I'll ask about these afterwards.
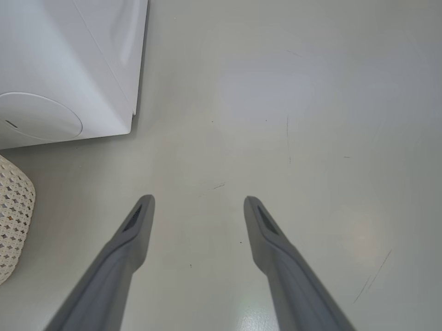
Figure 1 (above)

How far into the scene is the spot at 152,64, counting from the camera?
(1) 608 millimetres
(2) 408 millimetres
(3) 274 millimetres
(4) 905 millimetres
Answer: 2
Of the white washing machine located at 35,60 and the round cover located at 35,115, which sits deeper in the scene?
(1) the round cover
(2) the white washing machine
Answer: 1
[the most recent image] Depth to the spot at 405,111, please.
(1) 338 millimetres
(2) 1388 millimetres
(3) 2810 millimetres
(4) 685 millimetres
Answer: 1
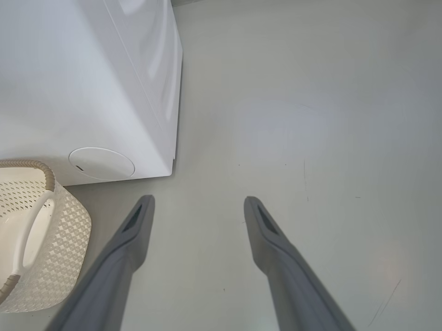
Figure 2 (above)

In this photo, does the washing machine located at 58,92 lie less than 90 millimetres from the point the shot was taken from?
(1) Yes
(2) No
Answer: 2
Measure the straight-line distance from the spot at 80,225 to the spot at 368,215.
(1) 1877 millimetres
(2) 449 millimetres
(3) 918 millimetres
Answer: 2
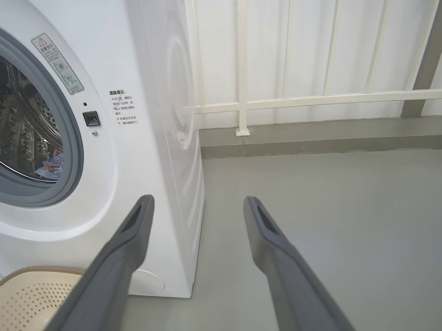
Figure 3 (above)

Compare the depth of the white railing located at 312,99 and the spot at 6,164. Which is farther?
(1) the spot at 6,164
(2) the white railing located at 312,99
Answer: 2
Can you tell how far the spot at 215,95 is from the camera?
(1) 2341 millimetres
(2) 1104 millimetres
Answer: 2
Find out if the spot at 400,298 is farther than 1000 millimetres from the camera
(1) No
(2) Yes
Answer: 1
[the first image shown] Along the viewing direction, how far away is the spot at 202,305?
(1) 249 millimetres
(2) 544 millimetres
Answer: 1
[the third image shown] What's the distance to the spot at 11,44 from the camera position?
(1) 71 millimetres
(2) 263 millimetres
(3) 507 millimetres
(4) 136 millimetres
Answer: 2
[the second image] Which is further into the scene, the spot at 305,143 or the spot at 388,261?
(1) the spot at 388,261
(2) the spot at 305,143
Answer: 2
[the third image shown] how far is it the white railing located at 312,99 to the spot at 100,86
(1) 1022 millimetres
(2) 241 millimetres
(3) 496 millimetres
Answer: 1
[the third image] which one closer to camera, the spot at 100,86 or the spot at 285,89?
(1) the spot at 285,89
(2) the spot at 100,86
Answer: 2
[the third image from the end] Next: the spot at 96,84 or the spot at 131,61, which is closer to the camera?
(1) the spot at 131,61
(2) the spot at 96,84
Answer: 2
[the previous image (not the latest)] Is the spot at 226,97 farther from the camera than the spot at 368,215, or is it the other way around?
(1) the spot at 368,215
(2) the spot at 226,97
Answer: 2
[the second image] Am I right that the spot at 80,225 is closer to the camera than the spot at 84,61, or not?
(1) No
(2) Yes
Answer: 1
